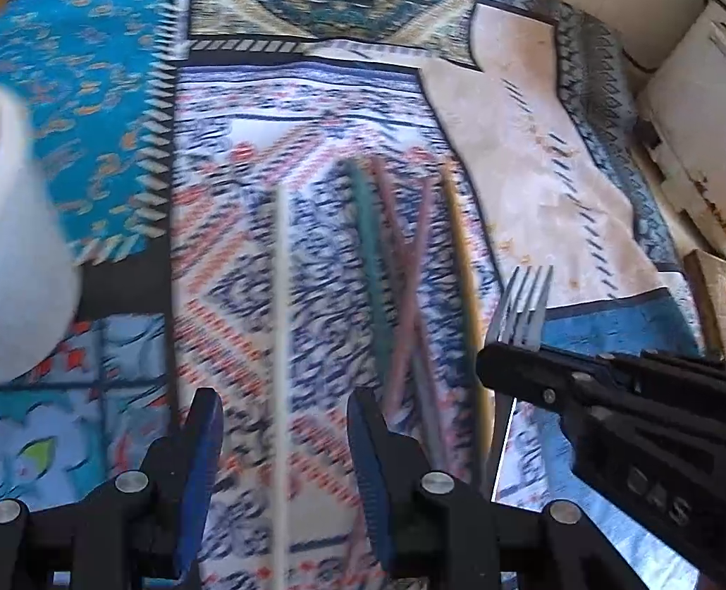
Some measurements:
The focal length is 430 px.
Input: What is the true 3D distance from the spot at <611, 50> to the spot at <647, 189> in m? Number only.
Output: 0.145
Input: I'm wondering how far the spot at <316, 544> is from the spot at <435, 203>. (in m) Number only.
Output: 0.184
Input: Which is the far one, the spot at <611, 50> or the spot at <435, 203>?
Output: spot at <611, 50>
Input: Could you estimate how far the spot at <647, 189> is from the camera in m? Number only.
Output: 0.356
Input: What depth would a depth sensor at the camera report for the spot at <235, 560> in m? Number only.
Output: 0.141
